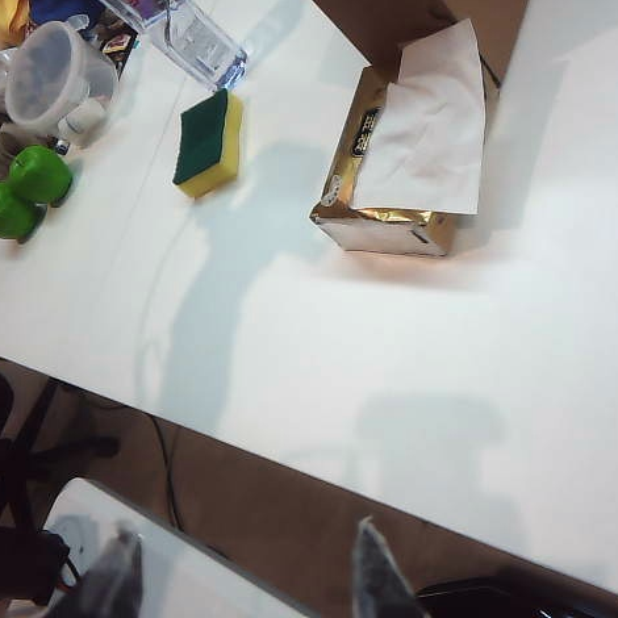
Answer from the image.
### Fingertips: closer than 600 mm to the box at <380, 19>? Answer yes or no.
Yes

